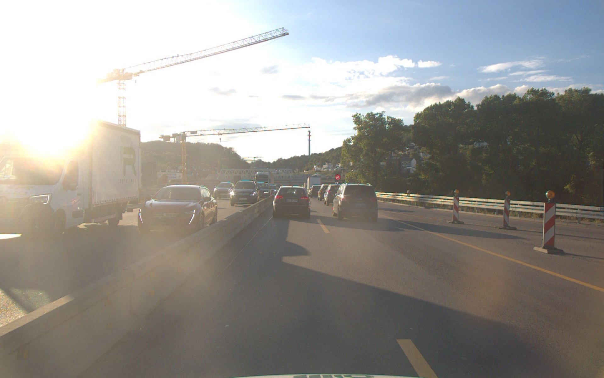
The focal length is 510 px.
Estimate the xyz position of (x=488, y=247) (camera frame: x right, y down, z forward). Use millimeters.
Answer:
(4698, 1509, 13171)

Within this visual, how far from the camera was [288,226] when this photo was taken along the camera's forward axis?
18.4 metres

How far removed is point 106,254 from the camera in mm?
10932

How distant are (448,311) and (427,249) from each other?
6204 mm

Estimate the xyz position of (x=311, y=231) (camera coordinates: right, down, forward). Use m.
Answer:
(0.16, 1.41, 16.49)

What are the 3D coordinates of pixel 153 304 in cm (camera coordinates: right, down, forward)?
(-179, 131, 593)

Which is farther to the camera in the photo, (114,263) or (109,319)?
(114,263)

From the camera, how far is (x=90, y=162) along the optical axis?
15384 millimetres

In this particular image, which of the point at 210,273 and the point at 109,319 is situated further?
the point at 210,273

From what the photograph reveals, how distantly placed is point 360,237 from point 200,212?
486 centimetres

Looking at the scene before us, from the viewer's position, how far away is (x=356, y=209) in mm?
21896

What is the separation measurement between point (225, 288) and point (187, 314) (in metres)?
1.53

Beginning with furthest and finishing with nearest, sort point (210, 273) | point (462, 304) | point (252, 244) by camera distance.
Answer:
point (252, 244), point (210, 273), point (462, 304)

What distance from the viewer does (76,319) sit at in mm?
3923

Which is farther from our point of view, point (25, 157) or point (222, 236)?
point (25, 157)

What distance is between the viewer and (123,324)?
4910mm

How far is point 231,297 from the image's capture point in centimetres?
692

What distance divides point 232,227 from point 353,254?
418cm

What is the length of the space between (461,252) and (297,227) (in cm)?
724

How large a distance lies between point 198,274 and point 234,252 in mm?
3034

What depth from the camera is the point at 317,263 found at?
995 cm

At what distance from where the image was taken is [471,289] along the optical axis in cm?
771

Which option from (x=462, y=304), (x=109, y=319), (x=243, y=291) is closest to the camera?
(x=109, y=319)
